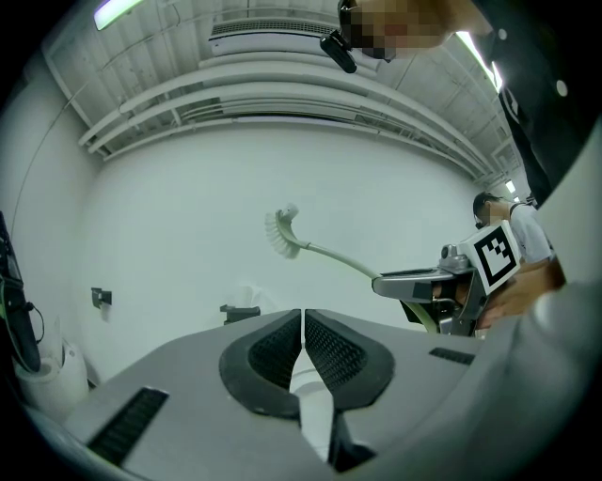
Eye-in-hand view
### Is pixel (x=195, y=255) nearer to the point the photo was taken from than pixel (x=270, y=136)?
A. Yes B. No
A

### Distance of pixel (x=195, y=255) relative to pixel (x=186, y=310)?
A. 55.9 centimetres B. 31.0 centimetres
B

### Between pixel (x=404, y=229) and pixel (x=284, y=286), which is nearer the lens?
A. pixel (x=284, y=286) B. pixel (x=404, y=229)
A

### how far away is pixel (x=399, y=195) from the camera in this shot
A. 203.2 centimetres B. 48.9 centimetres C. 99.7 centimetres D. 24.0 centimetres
C

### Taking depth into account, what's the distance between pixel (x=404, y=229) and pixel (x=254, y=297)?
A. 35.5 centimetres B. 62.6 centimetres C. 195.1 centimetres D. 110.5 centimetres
D

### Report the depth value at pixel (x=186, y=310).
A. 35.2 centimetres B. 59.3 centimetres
B

